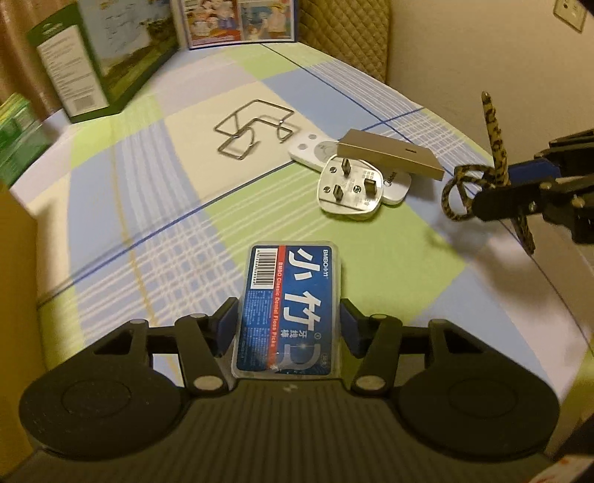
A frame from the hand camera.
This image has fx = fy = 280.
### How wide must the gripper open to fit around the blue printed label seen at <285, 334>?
Something like 4.7 centimetres.

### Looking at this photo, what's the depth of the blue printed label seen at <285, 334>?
Close to 13.2 centimetres.

